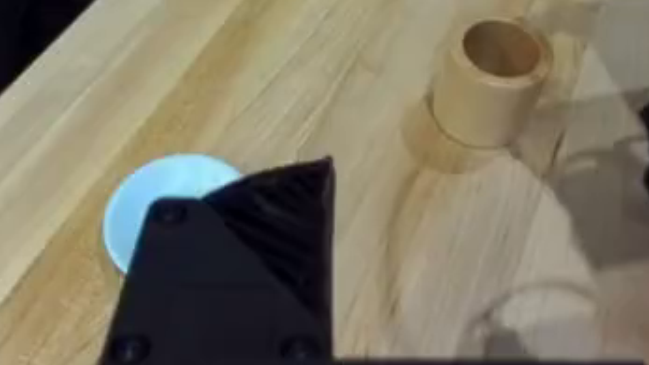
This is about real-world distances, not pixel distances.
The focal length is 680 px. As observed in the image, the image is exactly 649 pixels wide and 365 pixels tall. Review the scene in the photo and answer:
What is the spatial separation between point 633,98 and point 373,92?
0.169 metres

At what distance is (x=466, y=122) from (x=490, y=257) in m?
0.079

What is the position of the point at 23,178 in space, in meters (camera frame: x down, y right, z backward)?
(-0.003, -0.167, -0.384)

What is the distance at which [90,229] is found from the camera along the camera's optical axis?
370 mm

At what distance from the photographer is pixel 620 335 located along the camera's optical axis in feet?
1.148

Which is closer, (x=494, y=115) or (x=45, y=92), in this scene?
(x=494, y=115)

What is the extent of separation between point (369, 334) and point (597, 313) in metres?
0.120

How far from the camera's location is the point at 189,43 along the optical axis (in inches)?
17.43

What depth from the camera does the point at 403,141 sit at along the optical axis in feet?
1.341

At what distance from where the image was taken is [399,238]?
1.227ft

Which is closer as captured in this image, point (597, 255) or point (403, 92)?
point (597, 255)

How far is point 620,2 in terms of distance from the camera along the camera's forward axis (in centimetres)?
48.2

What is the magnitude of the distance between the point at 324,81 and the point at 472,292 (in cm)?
16.1

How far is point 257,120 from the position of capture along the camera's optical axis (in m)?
0.412

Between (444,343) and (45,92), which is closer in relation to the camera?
(444,343)

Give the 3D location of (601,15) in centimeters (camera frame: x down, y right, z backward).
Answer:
(-11.8, 19.7, -47.4)

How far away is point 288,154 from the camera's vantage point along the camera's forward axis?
399 mm

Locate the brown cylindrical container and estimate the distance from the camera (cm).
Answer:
[492, 81], 36.1 cm
